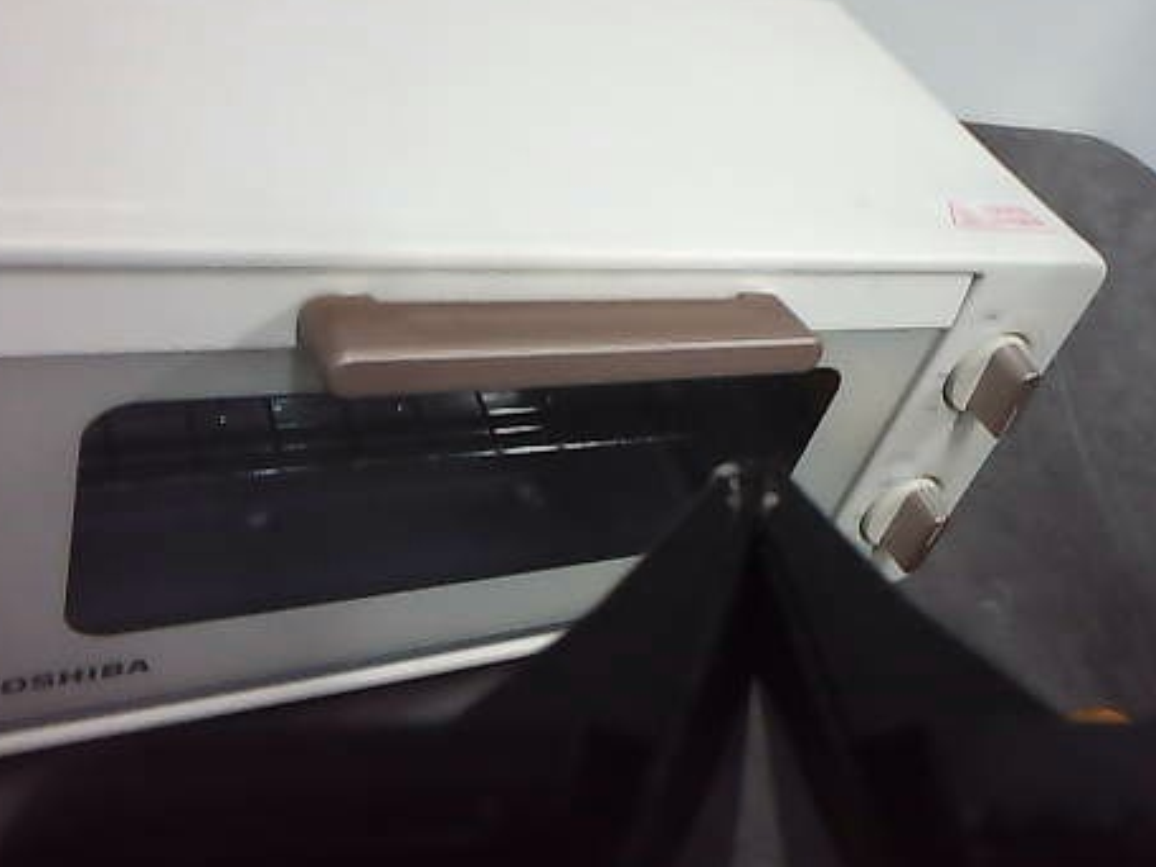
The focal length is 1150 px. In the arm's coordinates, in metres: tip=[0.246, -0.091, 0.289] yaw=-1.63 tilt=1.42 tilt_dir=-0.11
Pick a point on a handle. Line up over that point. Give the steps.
Handle: pixel (373, 346)
Spot straight below the gripper: below the picture
Gap right in the picture: about -0.060 m
Gap up in the picture: about 0.116 m
Picture right, in the arm's axes = (cos(yaw), sin(yaw)) = (cos(-1.63), sin(-1.63)) = (-0.059, -0.998)
Picture up, in the arm's axes = (-sin(yaw), cos(yaw)) = (0.998, -0.059)
Move = gap right * picture right + gap up * picture up = -0.060 * (-0.059, -0.998) + 0.116 * (0.998, -0.059) = (0.119, 0.053) m
Target = tip + move = (0.246, -0.091) + (0.119, 0.053) = (0.365, -0.038) m
Length of the move = sqrt(0.119^2 + 0.053^2) = 0.130 m
Already lined up (within 0.02 m)? 0.130 >= 0.02, so no
